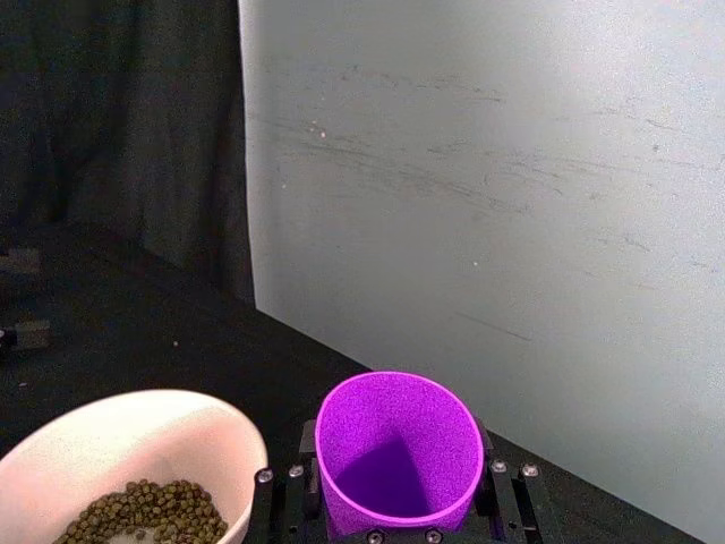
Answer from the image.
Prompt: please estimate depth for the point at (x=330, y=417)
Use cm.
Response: 15.5 cm.

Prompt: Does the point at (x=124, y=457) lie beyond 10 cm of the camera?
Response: Yep.

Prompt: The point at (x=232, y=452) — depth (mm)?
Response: 277 mm.

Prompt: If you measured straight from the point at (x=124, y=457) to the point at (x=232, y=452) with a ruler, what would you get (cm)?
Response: 7.0 cm.

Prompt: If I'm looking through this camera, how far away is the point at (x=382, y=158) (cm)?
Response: 74.3 cm.

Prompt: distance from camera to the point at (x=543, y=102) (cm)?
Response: 58.2 cm.

